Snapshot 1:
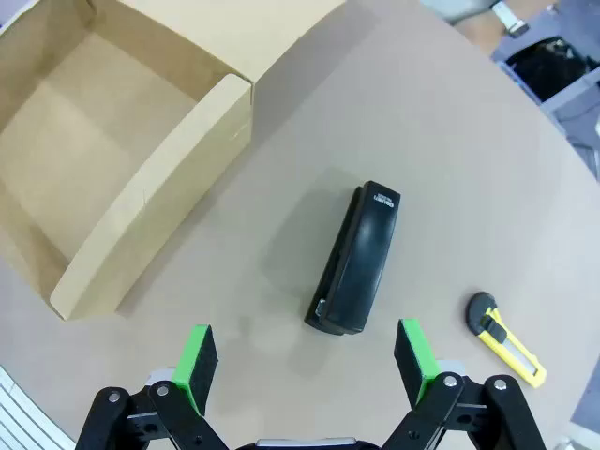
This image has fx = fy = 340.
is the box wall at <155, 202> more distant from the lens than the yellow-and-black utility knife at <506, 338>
No

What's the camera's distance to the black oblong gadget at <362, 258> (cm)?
Depth: 22.9 centimetres.

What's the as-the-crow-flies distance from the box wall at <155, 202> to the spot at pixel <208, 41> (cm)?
Straight line: 10.9 centimetres.

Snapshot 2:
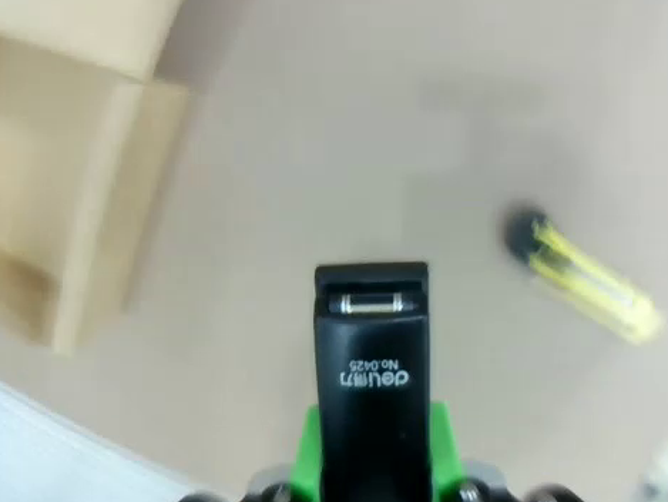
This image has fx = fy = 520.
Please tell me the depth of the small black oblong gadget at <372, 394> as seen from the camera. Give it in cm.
I'd say 11.5 centimetres.

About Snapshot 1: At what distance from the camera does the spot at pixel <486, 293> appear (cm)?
It's roughly 27.8 centimetres from the lens.

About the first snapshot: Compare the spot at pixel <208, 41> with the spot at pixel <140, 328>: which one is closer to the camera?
The spot at pixel <208, 41> is closer.

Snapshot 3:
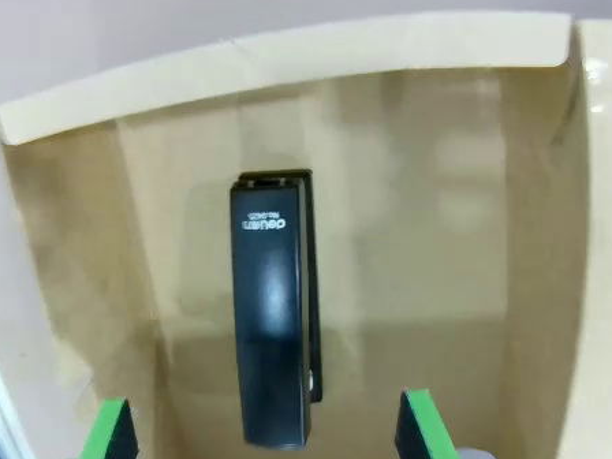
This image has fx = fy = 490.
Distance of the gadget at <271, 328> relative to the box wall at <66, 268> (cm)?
That's roughly 8.4 centimetres.

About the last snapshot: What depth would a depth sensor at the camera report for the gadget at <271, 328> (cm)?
Close to 19.2 centimetres.

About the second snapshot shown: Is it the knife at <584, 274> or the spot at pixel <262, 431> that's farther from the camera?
The spot at pixel <262, 431>, it's more distant.

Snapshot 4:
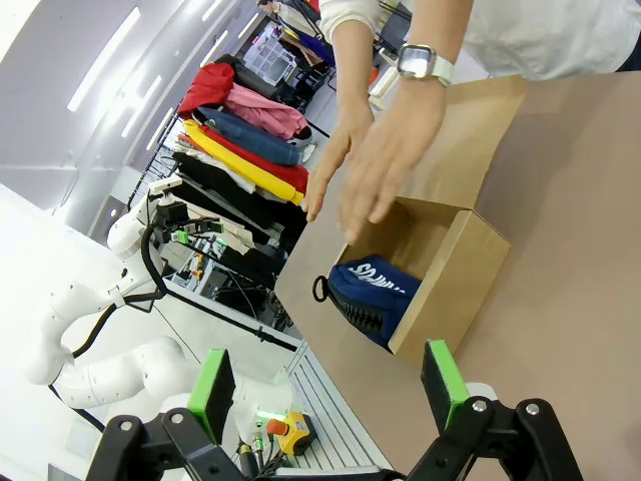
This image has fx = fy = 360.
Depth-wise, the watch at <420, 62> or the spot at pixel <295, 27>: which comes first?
I'd say the watch at <420, 62>.

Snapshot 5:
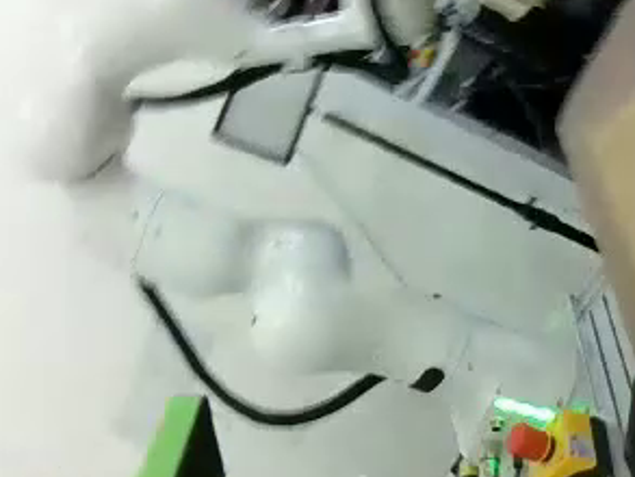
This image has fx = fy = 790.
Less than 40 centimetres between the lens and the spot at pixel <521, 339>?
No

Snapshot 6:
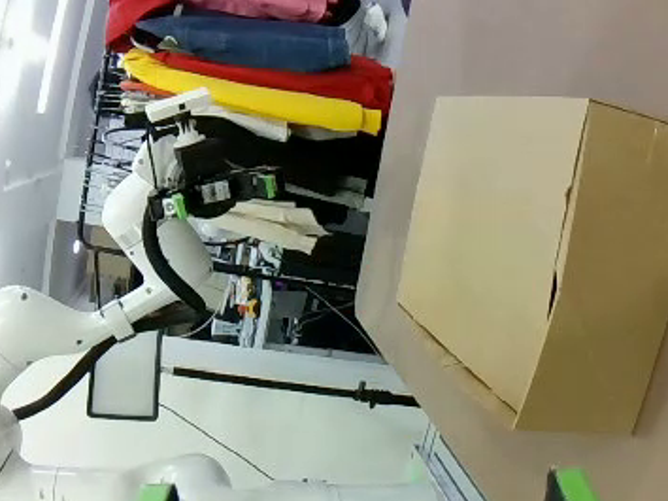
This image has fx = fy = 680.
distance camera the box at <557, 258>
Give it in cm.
Its depth is about 33.6 centimetres.

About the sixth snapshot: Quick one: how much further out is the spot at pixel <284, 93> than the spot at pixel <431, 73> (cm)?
That's about 102.2 centimetres.

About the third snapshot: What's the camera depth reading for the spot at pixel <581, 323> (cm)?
Approximately 13.8 centimetres.

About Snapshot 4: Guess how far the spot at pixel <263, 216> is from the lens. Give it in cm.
I'd say 200.9 centimetres.

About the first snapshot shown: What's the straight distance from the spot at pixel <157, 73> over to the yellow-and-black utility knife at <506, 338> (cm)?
Just about 41.2 centimetres.

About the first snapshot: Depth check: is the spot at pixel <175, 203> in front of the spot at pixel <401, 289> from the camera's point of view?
Yes

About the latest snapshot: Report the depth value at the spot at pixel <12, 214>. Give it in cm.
The spot at pixel <12, 214> sits about 461.0 centimetres away.

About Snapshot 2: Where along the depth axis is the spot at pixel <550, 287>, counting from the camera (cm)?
36.5 centimetres or so.

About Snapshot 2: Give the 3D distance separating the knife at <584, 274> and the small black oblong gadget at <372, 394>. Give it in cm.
Roughly 29.6 centimetres in a straight line.

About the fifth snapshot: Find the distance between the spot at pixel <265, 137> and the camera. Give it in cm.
The depth is 113.1 centimetres.

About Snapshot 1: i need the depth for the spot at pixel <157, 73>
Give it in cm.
The depth is 26.9 centimetres.

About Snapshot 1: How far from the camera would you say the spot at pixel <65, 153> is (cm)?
The camera is 24.7 centimetres from the spot at pixel <65, 153>.

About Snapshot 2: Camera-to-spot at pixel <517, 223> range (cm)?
Around 34.7 centimetres.

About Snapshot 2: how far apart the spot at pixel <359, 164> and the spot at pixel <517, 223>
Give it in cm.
11.8 centimetres or so.

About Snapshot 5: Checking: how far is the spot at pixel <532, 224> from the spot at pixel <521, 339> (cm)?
Roughly 42.1 centimetres in a straight line.

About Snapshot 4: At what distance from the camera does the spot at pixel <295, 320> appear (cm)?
81.6 centimetres from the camera.

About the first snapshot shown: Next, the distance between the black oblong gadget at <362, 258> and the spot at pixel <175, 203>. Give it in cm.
approx 13.1 centimetres

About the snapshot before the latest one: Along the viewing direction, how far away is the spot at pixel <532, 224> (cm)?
128.3 centimetres or so.

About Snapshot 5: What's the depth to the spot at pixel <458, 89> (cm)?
Its depth is about 343.0 centimetres.

